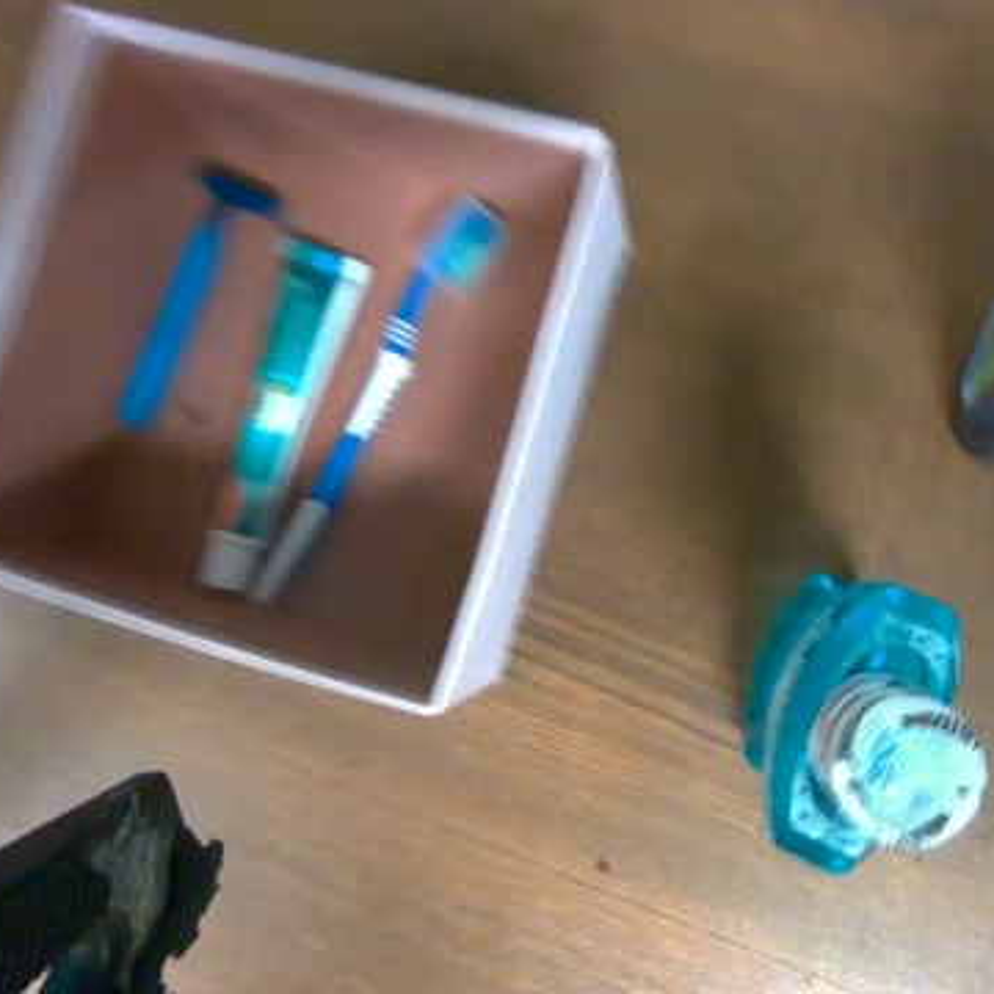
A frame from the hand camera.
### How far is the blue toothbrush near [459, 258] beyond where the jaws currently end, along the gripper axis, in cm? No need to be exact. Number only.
31

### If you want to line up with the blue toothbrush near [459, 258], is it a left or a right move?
left

